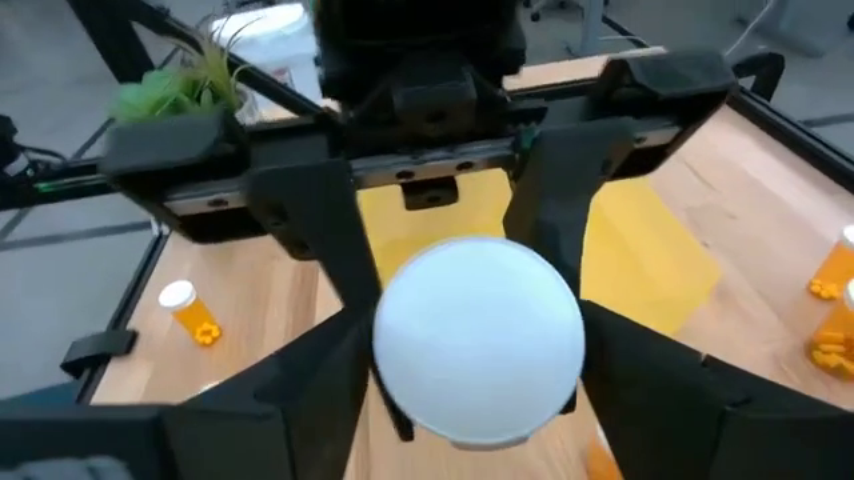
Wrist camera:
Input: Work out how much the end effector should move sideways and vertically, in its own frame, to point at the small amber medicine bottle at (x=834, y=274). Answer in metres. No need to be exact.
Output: right 0.30, down 0.08
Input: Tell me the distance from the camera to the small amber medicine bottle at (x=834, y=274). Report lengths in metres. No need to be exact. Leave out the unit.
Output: 0.33
